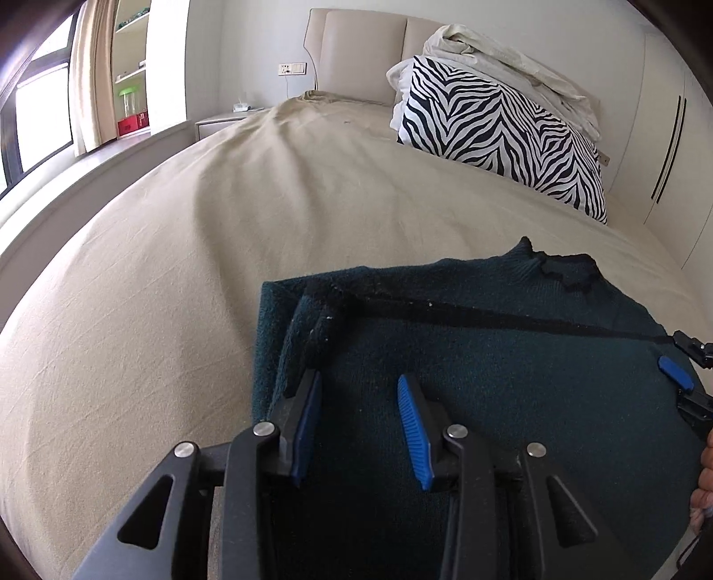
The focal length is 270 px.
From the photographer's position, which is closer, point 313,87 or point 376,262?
point 376,262

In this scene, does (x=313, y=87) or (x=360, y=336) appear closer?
(x=360, y=336)

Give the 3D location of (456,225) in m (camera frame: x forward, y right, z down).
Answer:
(0.234, 0.091, -0.079)

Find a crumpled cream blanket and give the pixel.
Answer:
(489, 54)

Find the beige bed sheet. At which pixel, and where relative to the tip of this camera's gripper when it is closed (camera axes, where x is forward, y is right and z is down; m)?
[178, 268], offset (0.017, -0.115, -0.062)

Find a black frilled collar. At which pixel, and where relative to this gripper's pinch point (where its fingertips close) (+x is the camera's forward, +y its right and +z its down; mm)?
(574, 272), offset (60, 198, -69)

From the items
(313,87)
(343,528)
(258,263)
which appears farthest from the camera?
(313,87)

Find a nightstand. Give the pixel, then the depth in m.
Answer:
(223, 121), 1.003 m

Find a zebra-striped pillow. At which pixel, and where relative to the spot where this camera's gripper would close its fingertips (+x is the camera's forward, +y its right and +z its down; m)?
(498, 133), offset (0.289, 0.289, -0.395)

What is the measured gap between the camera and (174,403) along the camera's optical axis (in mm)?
95

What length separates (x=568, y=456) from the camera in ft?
0.293

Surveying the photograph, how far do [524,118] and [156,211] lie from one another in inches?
26.69

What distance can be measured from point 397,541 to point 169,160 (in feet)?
1.687

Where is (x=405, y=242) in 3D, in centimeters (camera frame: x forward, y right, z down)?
(20.3, 3.7, -5.1)

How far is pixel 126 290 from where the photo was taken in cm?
13.1

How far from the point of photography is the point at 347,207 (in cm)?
22.8

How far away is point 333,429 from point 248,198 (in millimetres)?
208

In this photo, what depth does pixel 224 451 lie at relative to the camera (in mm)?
70

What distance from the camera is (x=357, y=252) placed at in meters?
0.186

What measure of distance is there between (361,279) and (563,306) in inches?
6.13

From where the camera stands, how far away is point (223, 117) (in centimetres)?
105.2

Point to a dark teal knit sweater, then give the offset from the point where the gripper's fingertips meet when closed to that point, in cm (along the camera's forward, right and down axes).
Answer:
(489, 357), offset (-0.3, 6.8, -1.1)

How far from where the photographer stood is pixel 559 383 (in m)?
0.117
